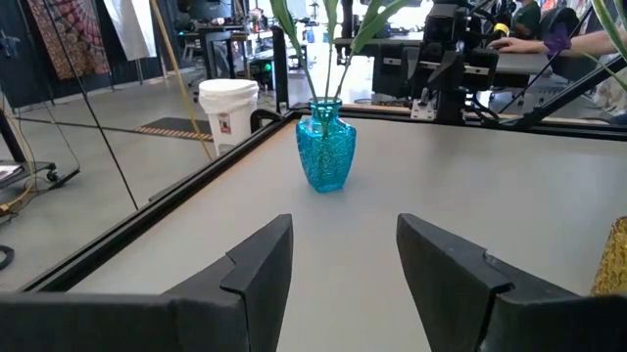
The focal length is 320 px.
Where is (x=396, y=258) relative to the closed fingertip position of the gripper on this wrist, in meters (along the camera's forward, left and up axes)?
(0.226, -0.075, -0.065)

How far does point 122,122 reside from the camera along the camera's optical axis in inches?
144.76

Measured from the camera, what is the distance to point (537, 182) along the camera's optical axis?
475 mm

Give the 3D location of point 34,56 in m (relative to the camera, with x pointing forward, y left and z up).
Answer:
(4.053, 3.631, 1.593)

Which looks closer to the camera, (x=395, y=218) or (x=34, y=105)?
(x=395, y=218)

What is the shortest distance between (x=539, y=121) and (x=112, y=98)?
554.1 cm

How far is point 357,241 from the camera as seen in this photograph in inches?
14.27

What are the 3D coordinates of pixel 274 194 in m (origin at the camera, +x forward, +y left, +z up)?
(0.466, 0.060, -0.022)

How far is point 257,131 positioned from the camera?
2.221 ft

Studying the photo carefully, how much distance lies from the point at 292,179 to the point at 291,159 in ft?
0.258

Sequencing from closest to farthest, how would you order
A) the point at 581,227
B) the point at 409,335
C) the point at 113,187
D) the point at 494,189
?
the point at 409,335 → the point at 581,227 → the point at 494,189 → the point at 113,187

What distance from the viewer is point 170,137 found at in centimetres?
324.0

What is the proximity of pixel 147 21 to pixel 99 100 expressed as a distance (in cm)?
159.1

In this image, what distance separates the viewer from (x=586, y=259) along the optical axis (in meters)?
0.329

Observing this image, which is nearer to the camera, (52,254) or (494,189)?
(494,189)

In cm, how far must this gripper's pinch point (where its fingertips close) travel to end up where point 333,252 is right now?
24.3

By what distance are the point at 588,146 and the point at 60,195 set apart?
2.873 m

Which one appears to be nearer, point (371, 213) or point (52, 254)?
point (371, 213)

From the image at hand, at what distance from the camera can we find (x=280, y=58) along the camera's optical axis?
3245mm

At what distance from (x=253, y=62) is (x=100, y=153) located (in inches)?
98.47

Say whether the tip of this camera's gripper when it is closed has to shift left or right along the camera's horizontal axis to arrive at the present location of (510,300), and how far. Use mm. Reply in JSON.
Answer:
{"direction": "right", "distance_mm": 24}

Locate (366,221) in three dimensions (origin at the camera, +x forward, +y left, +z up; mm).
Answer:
(399, -64, -53)

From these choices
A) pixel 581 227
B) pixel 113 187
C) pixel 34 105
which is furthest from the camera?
pixel 34 105

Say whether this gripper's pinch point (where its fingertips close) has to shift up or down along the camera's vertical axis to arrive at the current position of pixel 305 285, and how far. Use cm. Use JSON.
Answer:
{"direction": "down", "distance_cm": 8.2}

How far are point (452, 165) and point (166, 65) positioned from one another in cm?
620.2

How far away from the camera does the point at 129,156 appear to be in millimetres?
2809

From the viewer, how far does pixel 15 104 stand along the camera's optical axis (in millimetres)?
3944
